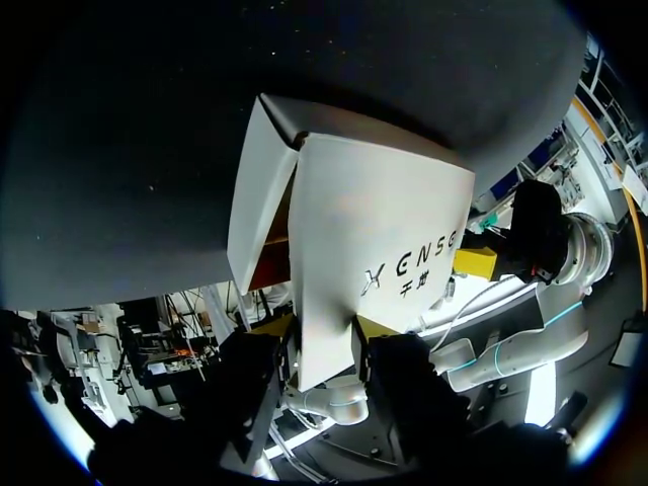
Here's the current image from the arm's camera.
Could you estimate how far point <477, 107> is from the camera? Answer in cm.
12.9 cm.
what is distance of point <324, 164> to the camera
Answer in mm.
68 mm.
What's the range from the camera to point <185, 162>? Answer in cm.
8.3 cm.
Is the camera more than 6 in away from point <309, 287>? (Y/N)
N.
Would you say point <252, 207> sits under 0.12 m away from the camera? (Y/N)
Y.
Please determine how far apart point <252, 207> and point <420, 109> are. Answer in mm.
125 mm.
